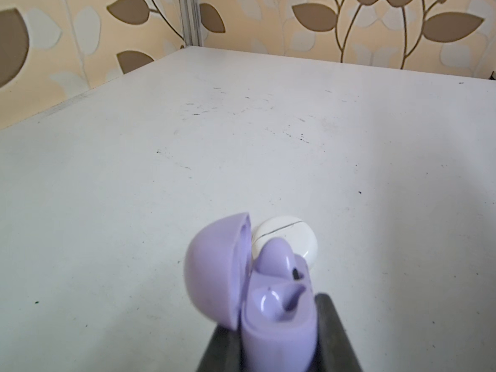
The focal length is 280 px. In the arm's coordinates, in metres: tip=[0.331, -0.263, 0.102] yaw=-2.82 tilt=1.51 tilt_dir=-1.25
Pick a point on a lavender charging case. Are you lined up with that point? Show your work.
Lavender charging case: pixel (257, 297)
Going straight down, the gripper lands at: (278, 311)
Gap right in the picture ≈ -0.005 m
Gap up in the picture ≈ -0.007 m (measured in the arm's xy plane; from this camera angle, the point appears above the landing spot)
Picture right, in the arm's axes = (cos(yaw), sin(yaw)) = (cos(-2.82), sin(-2.82)) = (-0.949, -0.316)
Picture up, in the arm's axes = (-sin(yaw), cos(yaw)) = (0.316, -0.949)
Move = gap right · picture right + gap up · picture up = -0.005 · (-0.949, -0.316) + (-0.007) · (0.316, -0.949) = (0.003, 0.008) m
New position = tip + move = (0.331, -0.263) + (0.003, 0.008) = (0.334, -0.255) m
Distance to move = √(0.003² + 0.008²) = 0.009 m
Lined up (within 0.02 m)? 0.009 < 0.02, so yes
